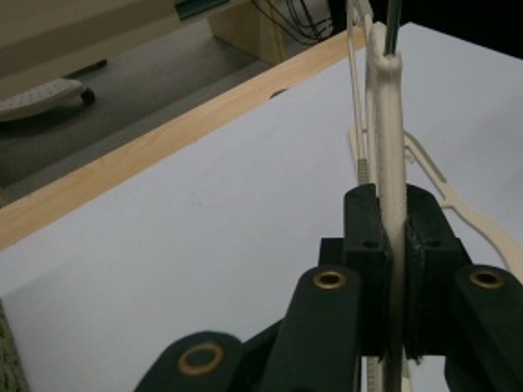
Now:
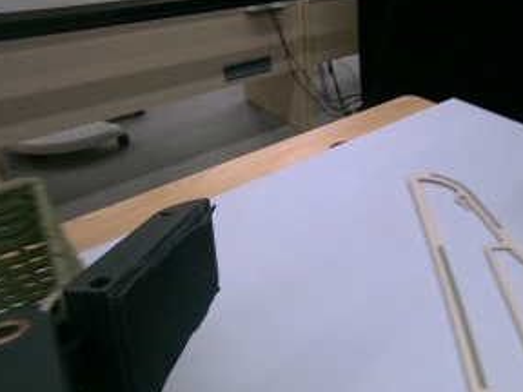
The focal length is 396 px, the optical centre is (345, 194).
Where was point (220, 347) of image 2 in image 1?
[132, 352]
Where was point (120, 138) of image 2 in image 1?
[84, 95]
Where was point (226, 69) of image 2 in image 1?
[178, 7]
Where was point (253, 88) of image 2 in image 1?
[218, 22]
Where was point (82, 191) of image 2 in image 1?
[54, 156]
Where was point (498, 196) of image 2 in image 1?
[447, 142]
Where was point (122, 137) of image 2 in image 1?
[86, 93]
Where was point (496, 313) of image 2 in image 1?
hidden
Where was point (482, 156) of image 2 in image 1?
[434, 94]
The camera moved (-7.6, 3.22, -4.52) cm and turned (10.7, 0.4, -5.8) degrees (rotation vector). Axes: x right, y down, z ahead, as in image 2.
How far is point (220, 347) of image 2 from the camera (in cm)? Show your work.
In image 1: (132, 352)
Lens distortion: small
With the camera's turn undone = (132, 352) rotated by (-10.7, -0.4, 5.8) degrees = (88, 421)
Disparity in x = 88 − 220 = -132 px
Pixels from centre = 88 − 345 = -257 px
Depth = (focal length × move right − pixels from centre × move ahead) ÷ disparity = (396 × (-7.6) − (-257) × (-4.52)) ÷ (-132) = (-3009.6 − 1161.64) ÷ (-132) = -4171.24 ÷ (-132) = 31.6 cm
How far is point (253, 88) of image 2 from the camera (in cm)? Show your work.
In image 1: (218, 22)
Lens distortion: small
With the camera's turn undone = (218, 22) rotated by (-10.7, -0.4, 5.8) degrees = (236, 93)
Disparity in x = 236 − 253 = -17 px
Pixels from centre = 236 − 345 = -109 px
Depth = (focal length × move right − pixels from centre × move ahead) ÷ disparity = (396 × (-7.6) − (-109) × (-4.52)) ÷ (-17) = (-3009.6 − 492.68) ÷ (-17) = -3502.28 ÷ (-17) = 206.0 cm
